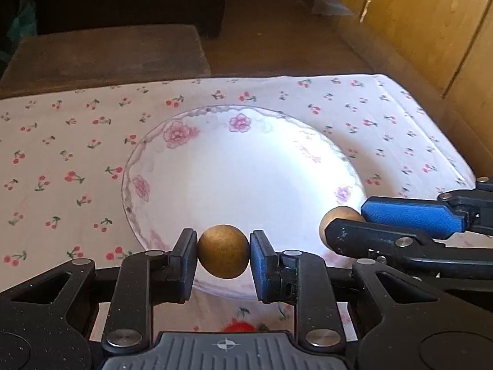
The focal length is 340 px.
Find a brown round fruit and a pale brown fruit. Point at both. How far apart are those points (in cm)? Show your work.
Brown round fruit: at (222, 247), depth ~ 14.2 cm
Pale brown fruit: at (340, 212), depth ~ 16.2 cm
Difference across the image ~ 6.0 cm
Depth difference = 16.2 - 14.2 = 2.0 cm
Distance = sqrt(difference across the image**2 + depth difference**2) = sqrt(6.0**2 + 2.0**2) = 6.3 cm
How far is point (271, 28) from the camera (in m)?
1.096
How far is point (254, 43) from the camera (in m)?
1.000
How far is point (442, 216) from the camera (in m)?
0.136
